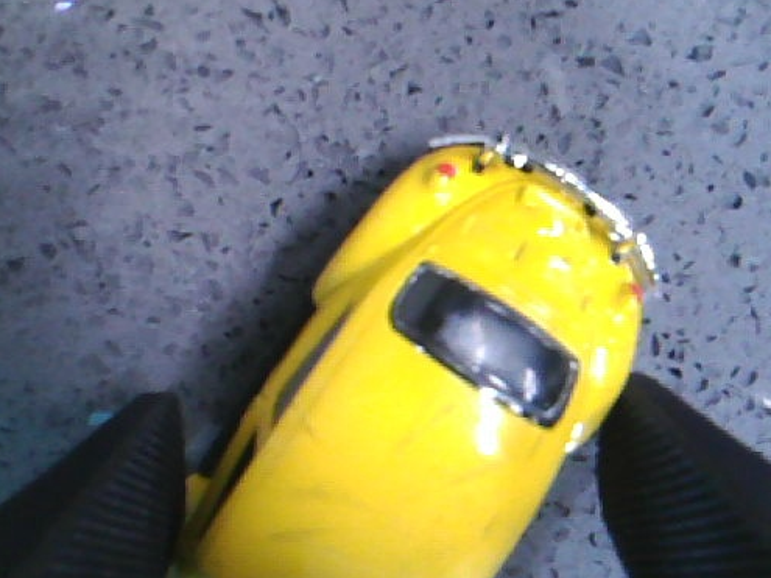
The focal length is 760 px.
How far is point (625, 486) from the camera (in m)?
0.103
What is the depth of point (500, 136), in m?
0.125
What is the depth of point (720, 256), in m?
0.125
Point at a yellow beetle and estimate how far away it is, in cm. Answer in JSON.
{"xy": [463, 352], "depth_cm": 9.7}
